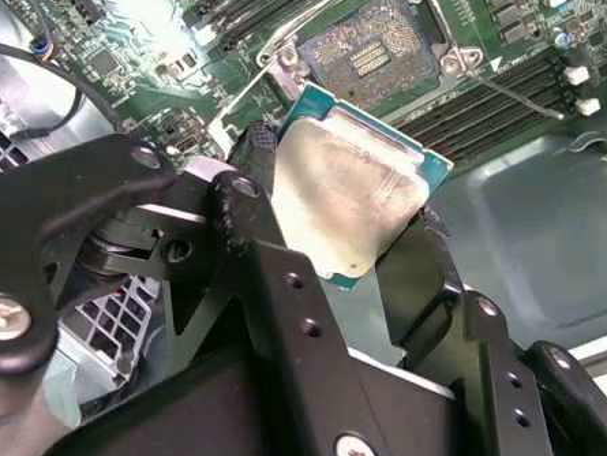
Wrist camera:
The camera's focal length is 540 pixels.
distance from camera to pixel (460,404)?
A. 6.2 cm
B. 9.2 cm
B

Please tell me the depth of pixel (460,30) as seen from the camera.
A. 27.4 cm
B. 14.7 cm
A

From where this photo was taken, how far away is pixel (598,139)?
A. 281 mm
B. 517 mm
A

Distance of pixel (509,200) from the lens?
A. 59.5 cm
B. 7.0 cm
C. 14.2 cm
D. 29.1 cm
D

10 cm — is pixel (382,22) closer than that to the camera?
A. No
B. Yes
A

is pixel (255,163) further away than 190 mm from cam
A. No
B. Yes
A

